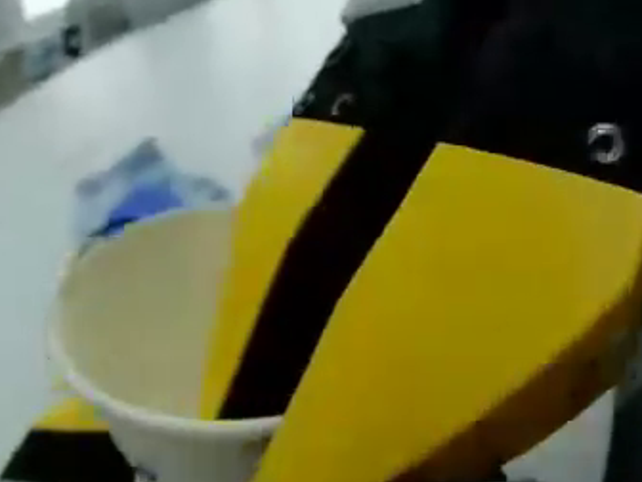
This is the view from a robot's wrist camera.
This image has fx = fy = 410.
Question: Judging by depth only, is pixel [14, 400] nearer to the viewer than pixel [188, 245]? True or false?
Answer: False

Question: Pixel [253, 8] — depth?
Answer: Around 1.049 m

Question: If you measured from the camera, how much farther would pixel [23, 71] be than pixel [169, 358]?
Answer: Around 1.966 m

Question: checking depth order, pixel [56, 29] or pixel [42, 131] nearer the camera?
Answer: Pixel [42, 131]

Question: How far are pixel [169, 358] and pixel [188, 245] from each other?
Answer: Around 0.029 m

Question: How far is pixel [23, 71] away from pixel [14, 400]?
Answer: Around 2.889 m

